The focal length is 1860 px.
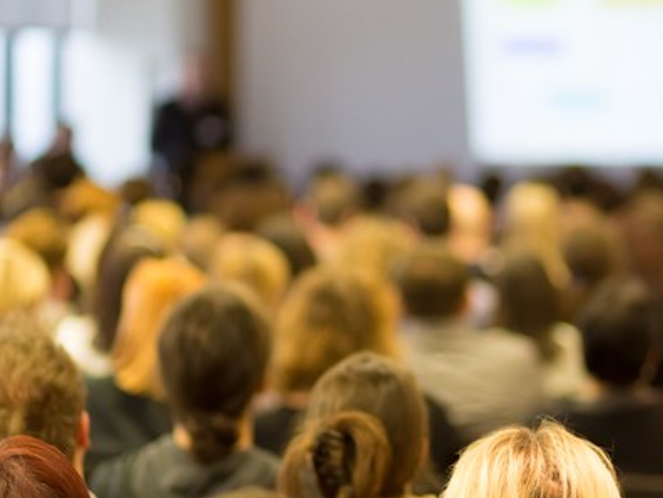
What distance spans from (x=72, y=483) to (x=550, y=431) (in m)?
0.69

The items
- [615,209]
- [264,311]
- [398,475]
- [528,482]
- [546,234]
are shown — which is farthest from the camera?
[615,209]

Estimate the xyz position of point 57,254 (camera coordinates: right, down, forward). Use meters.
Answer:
(-1.08, 0.02, 7.39)

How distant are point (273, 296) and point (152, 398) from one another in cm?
166

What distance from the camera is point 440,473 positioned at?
5.31m

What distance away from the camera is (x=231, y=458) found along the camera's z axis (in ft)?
13.9

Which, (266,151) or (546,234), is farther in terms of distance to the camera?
(266,151)

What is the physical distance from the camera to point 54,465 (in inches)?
102

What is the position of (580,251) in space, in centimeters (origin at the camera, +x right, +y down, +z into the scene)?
(108, 1, 801)

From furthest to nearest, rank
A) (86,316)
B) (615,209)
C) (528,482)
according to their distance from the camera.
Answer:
(615,209) > (86,316) > (528,482)

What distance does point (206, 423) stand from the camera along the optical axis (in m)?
4.24

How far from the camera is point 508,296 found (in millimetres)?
6825

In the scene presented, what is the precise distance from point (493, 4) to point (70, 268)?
8.89 metres

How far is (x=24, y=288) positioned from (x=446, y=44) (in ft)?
35.7

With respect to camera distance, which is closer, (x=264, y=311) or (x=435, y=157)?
(x=264, y=311)

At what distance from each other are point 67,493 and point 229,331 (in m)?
1.80

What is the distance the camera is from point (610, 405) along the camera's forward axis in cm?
526

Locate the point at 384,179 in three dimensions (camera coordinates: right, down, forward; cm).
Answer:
(40, -52, 1394)

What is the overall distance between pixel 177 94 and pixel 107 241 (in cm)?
866

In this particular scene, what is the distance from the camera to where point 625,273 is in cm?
852

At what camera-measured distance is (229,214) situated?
10.1m

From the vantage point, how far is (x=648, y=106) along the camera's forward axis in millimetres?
16033

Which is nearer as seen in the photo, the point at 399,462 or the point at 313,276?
the point at 399,462
